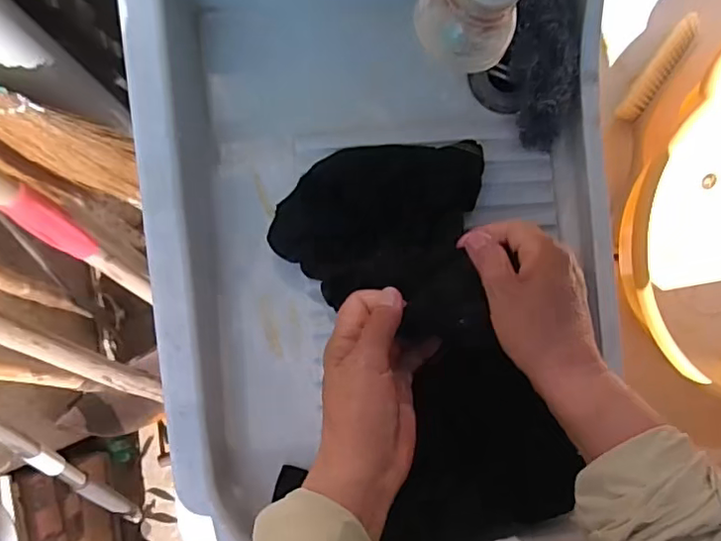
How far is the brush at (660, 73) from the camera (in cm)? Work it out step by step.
Opposite edges: (696, 15), (621, 120)
Actual size parallel to the image plane: about 13.3 cm
Apparent size = sqrt((696 - 621)^2 + (120 - 15)^2) = 129 px
Focal length: about 570 px
Distance from the camera = focal length * actual size / apparent size = 570 * 13.3 / 129 = 58.8 cm
